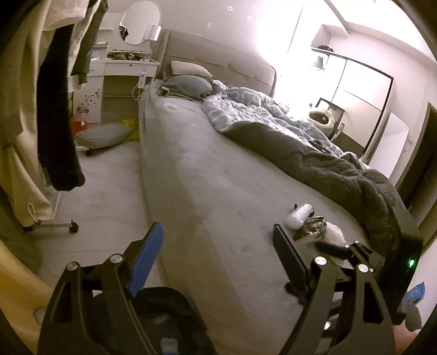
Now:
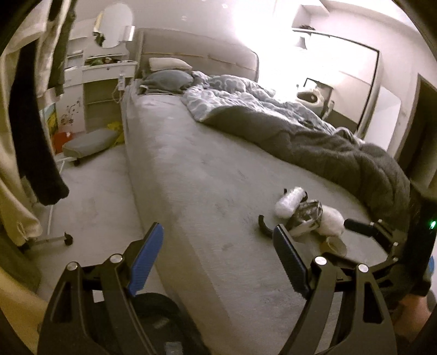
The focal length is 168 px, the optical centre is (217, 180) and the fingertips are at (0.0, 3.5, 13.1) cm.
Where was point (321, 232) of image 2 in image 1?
[324, 243]
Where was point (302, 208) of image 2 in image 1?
[309, 222]
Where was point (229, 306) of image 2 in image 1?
[245, 299]
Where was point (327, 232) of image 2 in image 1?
[330, 244]
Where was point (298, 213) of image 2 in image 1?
[305, 226]
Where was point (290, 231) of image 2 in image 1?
[299, 240]
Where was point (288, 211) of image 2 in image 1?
[298, 223]
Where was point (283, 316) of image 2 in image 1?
[291, 309]
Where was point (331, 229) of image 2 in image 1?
[333, 242]
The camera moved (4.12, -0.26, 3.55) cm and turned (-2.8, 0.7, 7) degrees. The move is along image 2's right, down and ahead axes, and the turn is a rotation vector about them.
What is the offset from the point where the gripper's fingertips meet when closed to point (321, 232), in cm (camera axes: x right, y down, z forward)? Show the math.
In image 1: (324, 243)
Lens distortion: too large to triangulate
Depth by eye ≈ 23.1 cm
Right of the camera ≈ 17.5 cm
Down from the camera ≈ 8.6 cm
Offset = (right, down, depth) − fingertips = (17.5, 8.6, 23.1) − (0.0, 3.5, 13.1) = (17.5, 5.1, 10.0) cm
Is that point where the fingertips would close? no
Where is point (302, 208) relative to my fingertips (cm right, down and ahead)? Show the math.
In image 1: (309, 222)
Lens distortion: too large to triangulate
Depth by eye ≈ 24.3 cm
Right of the camera ≈ 13.8 cm
Down from the camera ≈ 4.5 cm
Offset = (right, down, depth) − fingertips = (13.8, 4.5, 24.3) − (0.0, 3.5, 13.1) = (13.8, 1.0, 11.2) cm
Is that point where the fingertips would close? no
